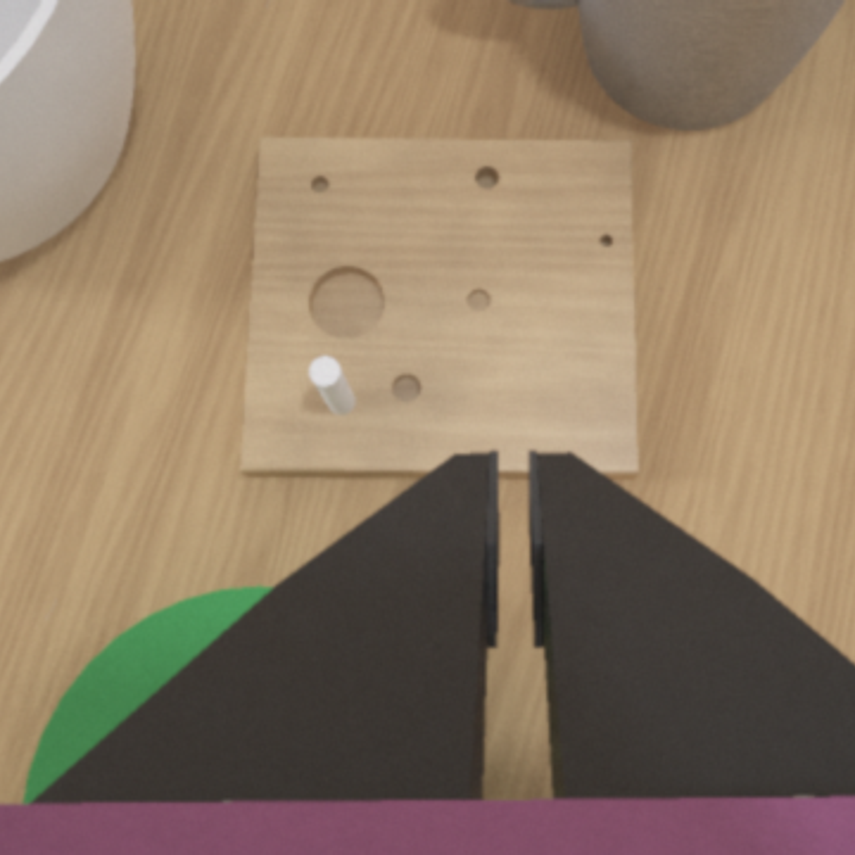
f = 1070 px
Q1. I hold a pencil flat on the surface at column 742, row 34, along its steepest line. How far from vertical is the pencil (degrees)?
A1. ~2°.

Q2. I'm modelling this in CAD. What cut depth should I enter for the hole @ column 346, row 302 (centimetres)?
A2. ~0.7cm.

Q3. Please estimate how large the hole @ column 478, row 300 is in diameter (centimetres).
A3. ~0.7cm.

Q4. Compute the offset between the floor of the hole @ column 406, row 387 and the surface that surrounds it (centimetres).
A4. ~0.5cm.

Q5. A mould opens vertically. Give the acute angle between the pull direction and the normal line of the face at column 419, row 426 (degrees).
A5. ~0°.

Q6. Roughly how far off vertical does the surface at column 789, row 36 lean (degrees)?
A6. ~4°.

